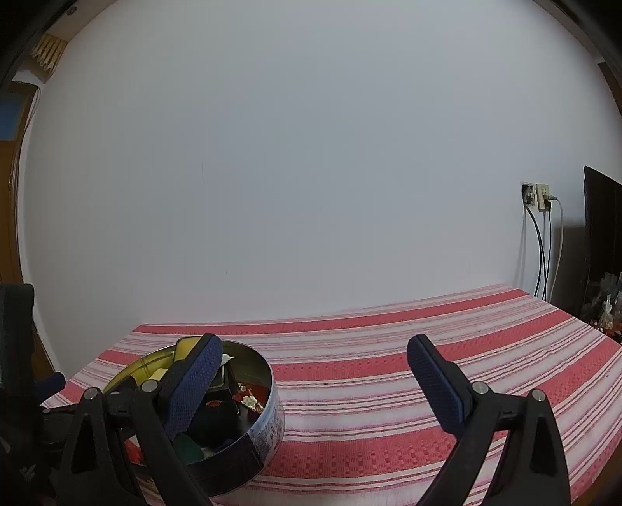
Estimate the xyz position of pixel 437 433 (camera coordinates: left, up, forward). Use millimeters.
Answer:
(-140, -185, 198)

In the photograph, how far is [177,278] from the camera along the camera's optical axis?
538 millimetres

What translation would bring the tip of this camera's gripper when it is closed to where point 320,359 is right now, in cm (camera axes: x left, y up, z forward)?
(-1.1, -12.0, 26.6)

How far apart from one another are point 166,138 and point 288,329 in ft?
1.837

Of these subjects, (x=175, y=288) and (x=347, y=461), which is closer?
(x=347, y=461)

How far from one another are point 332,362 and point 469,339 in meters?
0.262

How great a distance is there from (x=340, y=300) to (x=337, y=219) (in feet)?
0.616

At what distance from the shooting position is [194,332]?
0.536m

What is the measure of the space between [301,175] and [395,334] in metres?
0.386

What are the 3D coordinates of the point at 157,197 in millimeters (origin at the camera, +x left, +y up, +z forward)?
(387, 178, 486)

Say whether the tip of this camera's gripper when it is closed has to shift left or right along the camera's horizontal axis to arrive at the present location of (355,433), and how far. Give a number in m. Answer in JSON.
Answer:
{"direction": "right", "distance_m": 0.047}

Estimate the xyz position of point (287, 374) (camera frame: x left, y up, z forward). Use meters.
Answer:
(0.041, -0.170, 0.360)

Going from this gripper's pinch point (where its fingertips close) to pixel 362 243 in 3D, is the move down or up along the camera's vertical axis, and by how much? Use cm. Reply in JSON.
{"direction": "up", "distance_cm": 9.4}

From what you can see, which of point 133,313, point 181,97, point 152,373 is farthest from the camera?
point 133,313

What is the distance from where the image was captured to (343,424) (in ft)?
0.798

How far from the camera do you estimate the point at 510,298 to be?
1.598 ft

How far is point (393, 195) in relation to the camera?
0.513 metres

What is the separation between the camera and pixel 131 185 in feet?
1.548

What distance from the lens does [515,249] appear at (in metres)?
0.555

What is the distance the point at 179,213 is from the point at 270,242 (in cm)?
23.9

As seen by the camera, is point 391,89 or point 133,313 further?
point 133,313

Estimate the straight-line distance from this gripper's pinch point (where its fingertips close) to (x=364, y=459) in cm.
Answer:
17.8

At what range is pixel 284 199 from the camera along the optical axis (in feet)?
1.658

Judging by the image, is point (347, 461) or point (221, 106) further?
point (221, 106)

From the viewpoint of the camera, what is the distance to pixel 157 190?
0.482m

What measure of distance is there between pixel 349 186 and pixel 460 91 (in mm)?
465

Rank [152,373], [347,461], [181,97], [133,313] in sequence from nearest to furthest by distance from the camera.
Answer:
[347,461] → [152,373] → [181,97] → [133,313]
